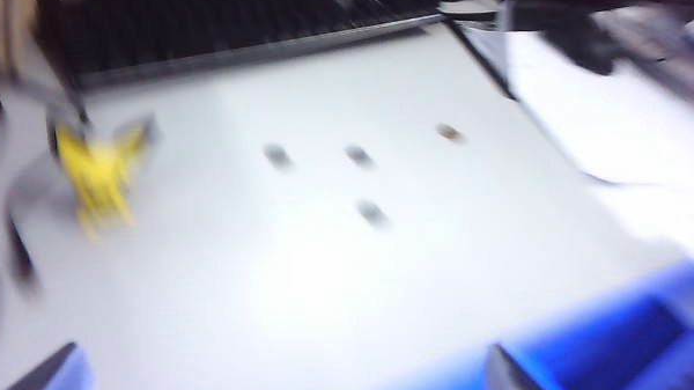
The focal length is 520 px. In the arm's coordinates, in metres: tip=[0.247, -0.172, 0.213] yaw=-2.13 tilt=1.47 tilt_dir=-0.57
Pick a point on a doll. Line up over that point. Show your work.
Doll: at (98, 173)
Spot straight below the gripper: below the image
Gap right in the image: about -0.120 m
Gap up in the image: about 0.195 m
Image right, in the arm's axes = (cos(yaw), sin(yaw)) = (cos(-2.13), sin(-2.13)) = (-0.531, -0.848)
Image up, in the arm's axes = (-sin(yaw), cos(yaw)) = (0.848, -0.531)
Move = gap right * image right + gap up * image up = -0.120 * (-0.531, -0.848) + 0.195 * (0.848, -0.531) = (0.229, -0.002) m
Target = tip + move = (0.247, -0.172) + (0.229, -0.002) = (0.476, -0.174) m
Distance to move = sqrt(0.229^2 + (-0.002)^2) = 0.229 m
Already lined up (within 0.02 m)? 0.229 >= 0.02, so no
